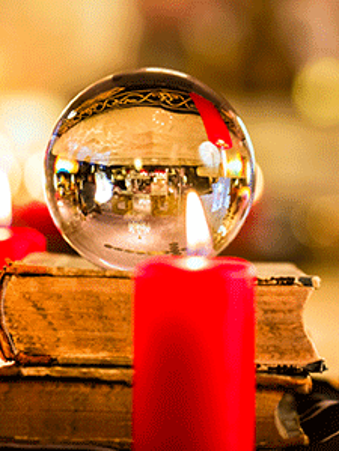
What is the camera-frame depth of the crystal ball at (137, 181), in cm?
101.6
